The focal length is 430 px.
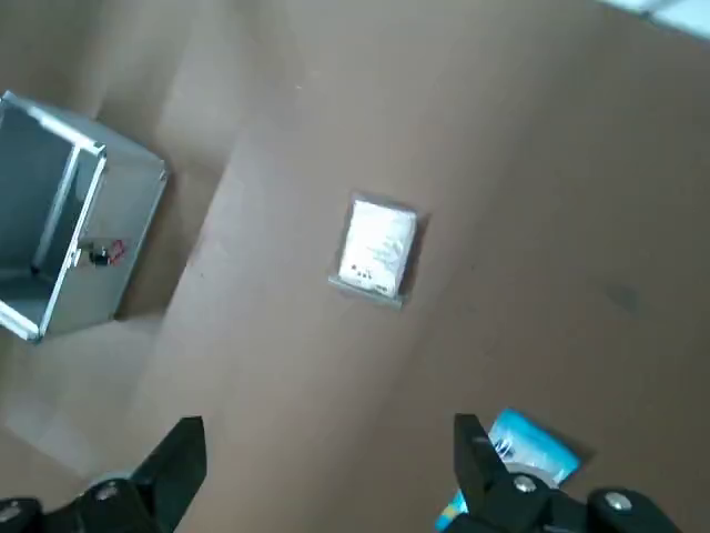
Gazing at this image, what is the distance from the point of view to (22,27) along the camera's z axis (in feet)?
1.99

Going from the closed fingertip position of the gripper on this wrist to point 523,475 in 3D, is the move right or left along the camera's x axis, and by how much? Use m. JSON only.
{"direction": "right", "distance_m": 0.047}

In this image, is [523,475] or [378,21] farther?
[378,21]

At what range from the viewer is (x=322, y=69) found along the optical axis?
1.689 ft

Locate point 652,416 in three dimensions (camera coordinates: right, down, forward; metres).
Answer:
(0.324, 0.162, 0.466)

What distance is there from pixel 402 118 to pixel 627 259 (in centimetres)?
29.2

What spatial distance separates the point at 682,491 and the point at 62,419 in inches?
32.82

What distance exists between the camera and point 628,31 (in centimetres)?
43.8

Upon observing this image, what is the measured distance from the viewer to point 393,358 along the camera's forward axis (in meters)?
0.53

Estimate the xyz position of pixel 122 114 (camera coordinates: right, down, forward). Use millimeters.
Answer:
(-320, -210, 584)

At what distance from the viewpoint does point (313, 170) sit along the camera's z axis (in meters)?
0.53

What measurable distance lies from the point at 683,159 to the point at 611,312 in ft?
0.56

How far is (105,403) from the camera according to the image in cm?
63.8

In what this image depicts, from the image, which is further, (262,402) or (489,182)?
(262,402)

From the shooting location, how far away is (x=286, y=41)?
0.52 meters

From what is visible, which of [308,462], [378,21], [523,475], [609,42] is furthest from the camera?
[308,462]

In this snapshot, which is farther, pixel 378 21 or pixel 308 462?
pixel 308 462

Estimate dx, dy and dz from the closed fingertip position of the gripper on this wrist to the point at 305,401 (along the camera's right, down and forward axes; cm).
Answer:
(-5.8, 11.9, 40.5)

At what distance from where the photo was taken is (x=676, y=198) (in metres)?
0.44

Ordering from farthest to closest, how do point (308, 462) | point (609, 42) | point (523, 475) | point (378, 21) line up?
point (308, 462), point (378, 21), point (609, 42), point (523, 475)

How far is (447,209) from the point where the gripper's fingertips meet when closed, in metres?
0.38

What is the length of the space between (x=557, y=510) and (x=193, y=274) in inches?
21.95

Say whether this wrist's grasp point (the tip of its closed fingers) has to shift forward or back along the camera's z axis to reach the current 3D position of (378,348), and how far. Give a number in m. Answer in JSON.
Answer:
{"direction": "forward", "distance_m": 0.375}

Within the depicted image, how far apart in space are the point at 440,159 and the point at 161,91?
38.0 centimetres

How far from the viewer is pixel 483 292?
496mm

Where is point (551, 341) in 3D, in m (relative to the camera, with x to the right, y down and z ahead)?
(0.221, 0.082, 0.483)

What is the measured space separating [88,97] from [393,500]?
683 mm
